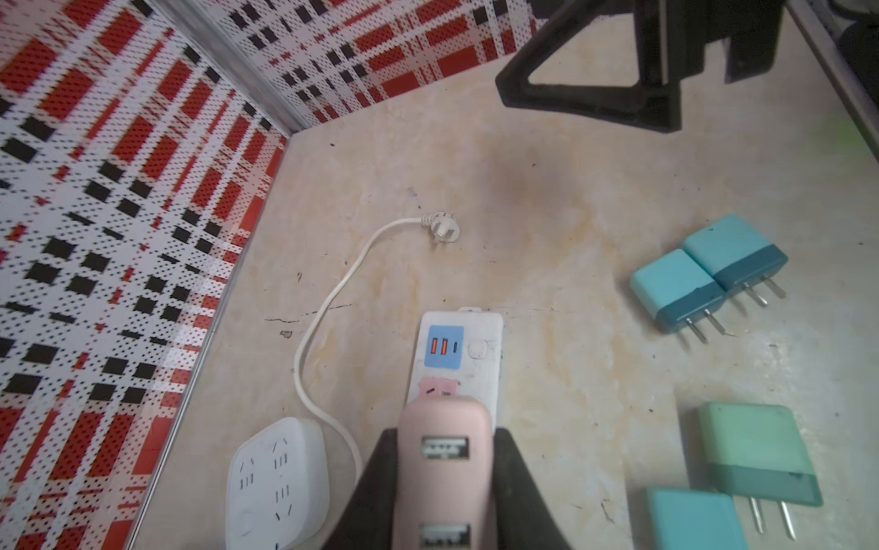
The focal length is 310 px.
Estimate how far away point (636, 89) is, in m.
0.129
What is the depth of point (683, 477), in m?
0.199
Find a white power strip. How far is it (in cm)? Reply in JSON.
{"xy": [456, 367], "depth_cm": 25.5}
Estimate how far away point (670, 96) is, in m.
0.116
